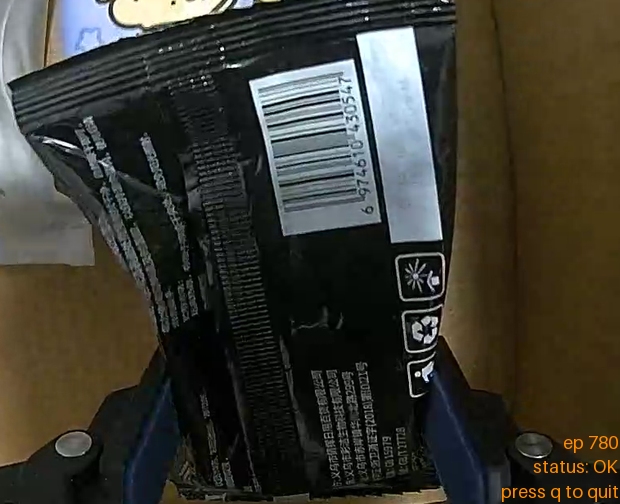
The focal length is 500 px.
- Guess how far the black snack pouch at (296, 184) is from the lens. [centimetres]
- About 7.7 cm
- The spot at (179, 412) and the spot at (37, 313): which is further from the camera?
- The spot at (37, 313)
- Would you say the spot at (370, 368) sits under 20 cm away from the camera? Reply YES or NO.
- YES
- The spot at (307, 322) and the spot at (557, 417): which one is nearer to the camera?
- The spot at (307, 322)
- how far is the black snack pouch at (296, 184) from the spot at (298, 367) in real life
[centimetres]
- About 3.6 cm
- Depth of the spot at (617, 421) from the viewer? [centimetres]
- About 10.4 cm
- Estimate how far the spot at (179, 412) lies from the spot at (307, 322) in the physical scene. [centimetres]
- About 3.6 cm
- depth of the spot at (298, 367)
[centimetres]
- About 9.3 cm
